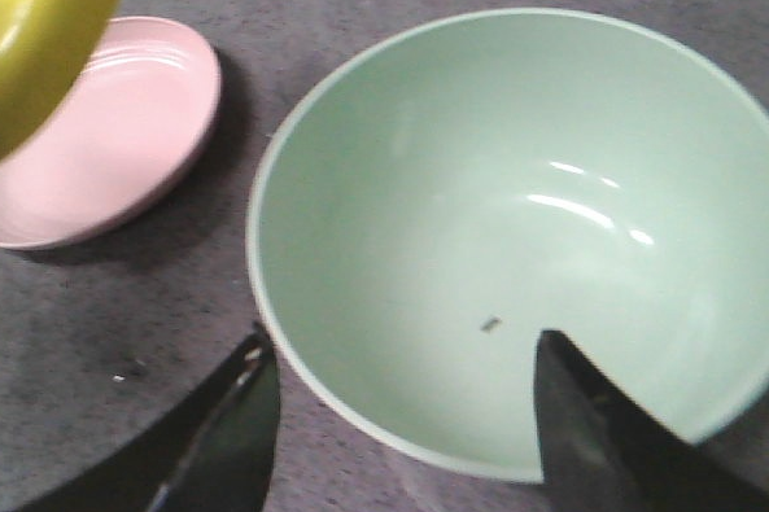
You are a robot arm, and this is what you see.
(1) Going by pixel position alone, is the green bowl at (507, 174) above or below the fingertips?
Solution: above
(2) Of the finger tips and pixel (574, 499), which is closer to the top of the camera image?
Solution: the finger tips
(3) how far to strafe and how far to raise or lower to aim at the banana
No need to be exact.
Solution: 14 cm left and 6 cm up
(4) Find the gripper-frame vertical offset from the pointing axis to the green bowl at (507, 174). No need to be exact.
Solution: 3 cm down
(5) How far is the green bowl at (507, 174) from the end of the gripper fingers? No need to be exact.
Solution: 22 cm
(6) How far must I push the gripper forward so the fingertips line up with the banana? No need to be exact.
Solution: 17 cm
